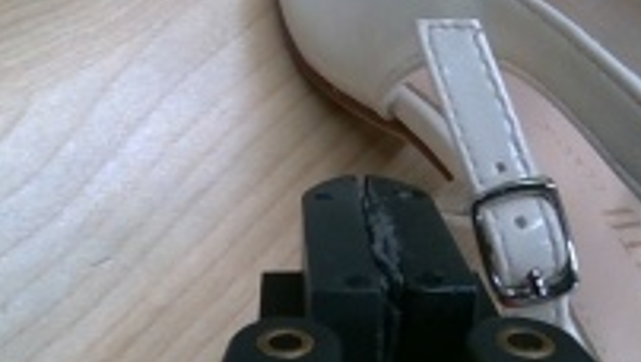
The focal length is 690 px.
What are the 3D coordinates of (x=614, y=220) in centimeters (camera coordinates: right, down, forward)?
(8.7, 1.2, 20.8)

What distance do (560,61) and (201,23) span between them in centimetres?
8.9

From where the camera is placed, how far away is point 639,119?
105mm

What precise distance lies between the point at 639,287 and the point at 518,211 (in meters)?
0.12

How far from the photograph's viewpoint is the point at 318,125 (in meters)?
0.18

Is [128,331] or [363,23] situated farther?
[363,23]

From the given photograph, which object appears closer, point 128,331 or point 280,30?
point 128,331

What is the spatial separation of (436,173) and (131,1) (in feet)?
0.29

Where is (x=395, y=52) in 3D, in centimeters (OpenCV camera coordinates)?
(1.6, -2.7, 14.9)

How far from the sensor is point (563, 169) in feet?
0.68

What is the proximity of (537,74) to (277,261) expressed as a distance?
6.8 centimetres

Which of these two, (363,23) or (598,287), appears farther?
(598,287)

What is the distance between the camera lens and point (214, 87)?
16.6 cm

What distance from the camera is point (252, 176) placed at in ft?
0.53

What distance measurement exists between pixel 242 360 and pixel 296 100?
11.4cm

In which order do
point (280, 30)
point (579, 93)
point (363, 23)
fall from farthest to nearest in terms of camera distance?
point (280, 30) → point (363, 23) → point (579, 93)

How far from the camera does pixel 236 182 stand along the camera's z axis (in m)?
0.16

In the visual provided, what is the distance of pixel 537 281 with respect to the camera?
0.10 metres

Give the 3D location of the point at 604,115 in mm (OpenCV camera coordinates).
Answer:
(45, -10, 112)

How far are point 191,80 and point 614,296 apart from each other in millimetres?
132

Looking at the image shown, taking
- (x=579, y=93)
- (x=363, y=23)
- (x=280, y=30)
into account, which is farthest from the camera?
(x=280, y=30)

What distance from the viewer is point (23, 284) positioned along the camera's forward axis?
0.425ft

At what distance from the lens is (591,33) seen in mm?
183
